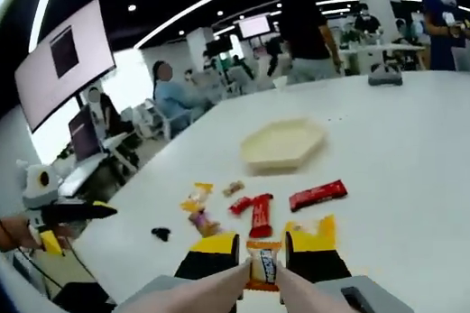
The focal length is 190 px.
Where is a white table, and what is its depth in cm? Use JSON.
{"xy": [404, 219], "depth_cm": 20.0}
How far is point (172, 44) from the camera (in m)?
5.289
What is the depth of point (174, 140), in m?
0.825
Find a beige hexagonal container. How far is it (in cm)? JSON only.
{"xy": [281, 143], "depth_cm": 49.1}
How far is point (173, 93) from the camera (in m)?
1.831
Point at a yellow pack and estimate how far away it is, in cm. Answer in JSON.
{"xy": [198, 196], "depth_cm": 37.2}
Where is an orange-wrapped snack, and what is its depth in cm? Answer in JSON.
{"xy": [263, 268], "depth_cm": 8.9}
